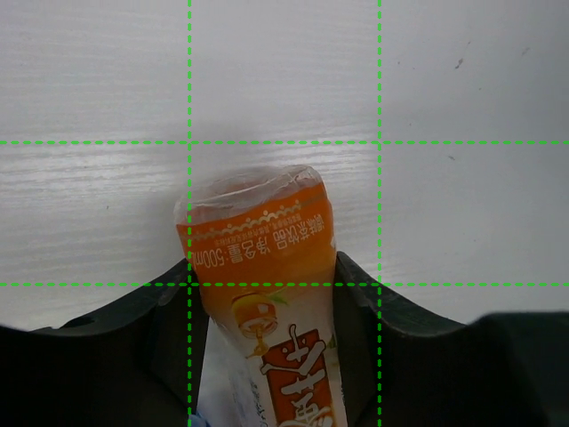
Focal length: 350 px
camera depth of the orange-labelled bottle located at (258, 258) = 11.4 cm
